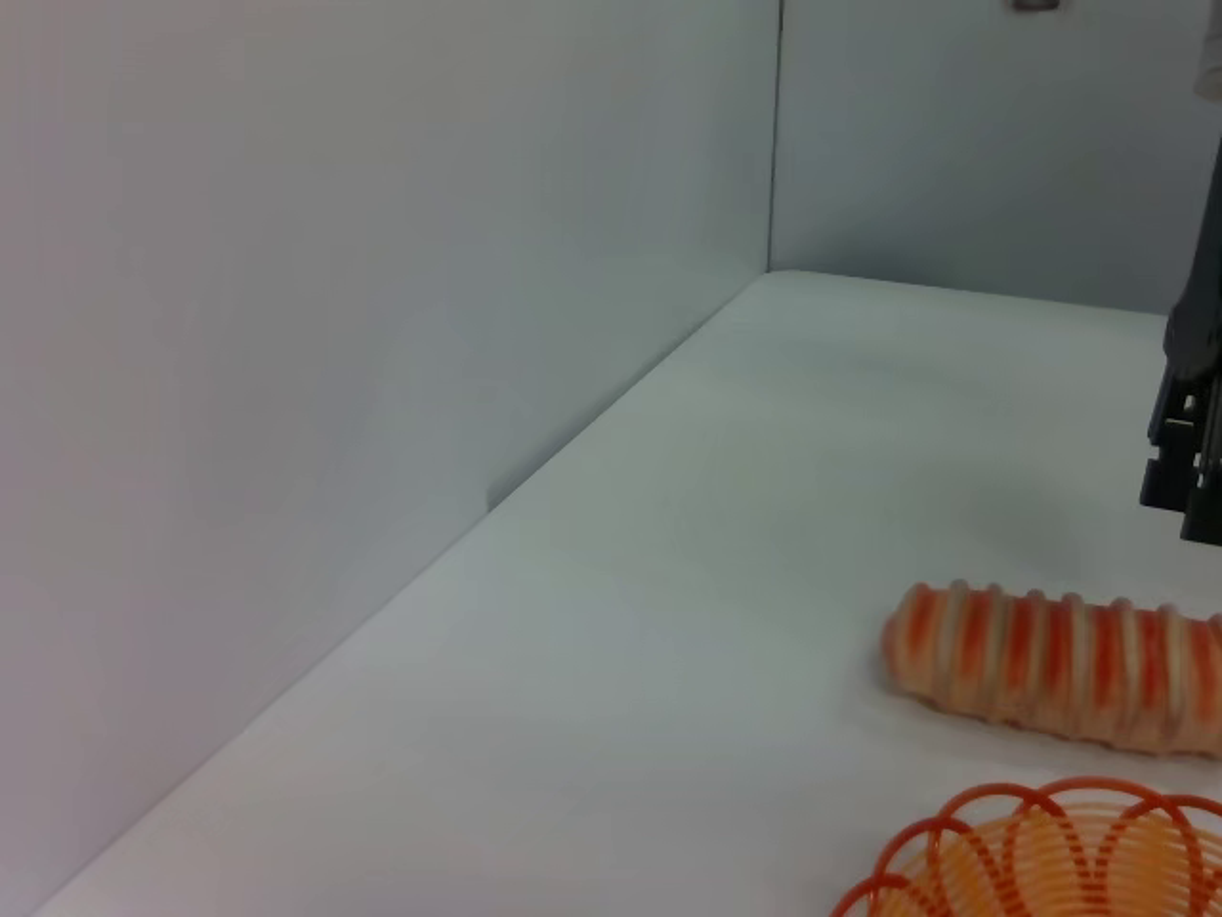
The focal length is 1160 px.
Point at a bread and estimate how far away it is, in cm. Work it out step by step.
Position in the image: (1121, 677)
Edge pixels: (1047, 730), (1064, 597)
Apparent size = √((1064 − 1047)² + (730 − 597)²) = 134 px
Actual size ≈ 4.9 cm
Distance = focal length × actual size / apparent size = 1160 × 4.9 / 134 = 42.4 cm
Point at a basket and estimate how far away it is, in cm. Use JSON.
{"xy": [1083, 845], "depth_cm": 36.6}
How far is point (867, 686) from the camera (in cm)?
45.8
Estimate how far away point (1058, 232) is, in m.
0.755
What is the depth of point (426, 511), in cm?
52.9
